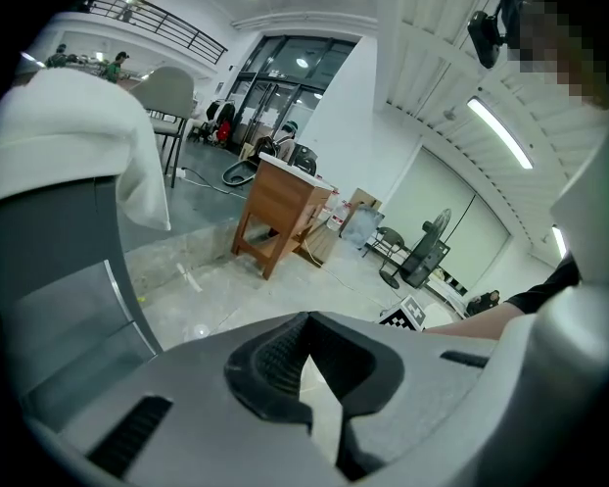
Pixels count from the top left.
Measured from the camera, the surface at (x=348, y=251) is 242.4 cm away.
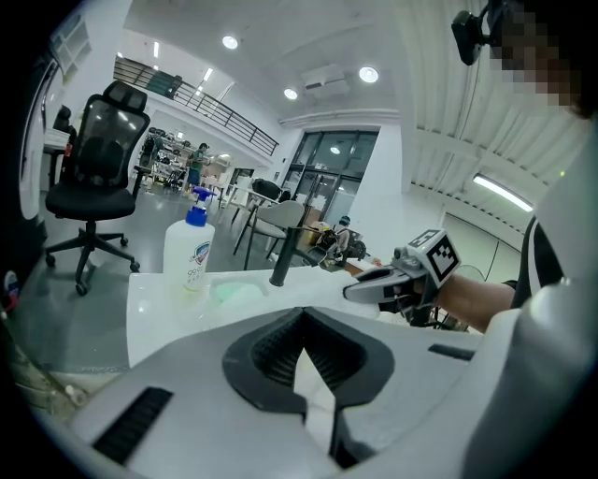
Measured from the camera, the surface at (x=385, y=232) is 342.6 cm away.
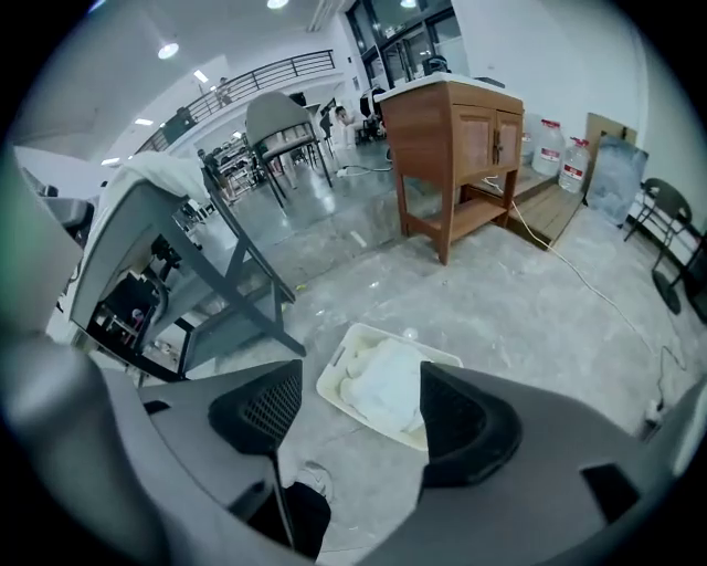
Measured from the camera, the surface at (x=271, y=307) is 65.8 cm away.
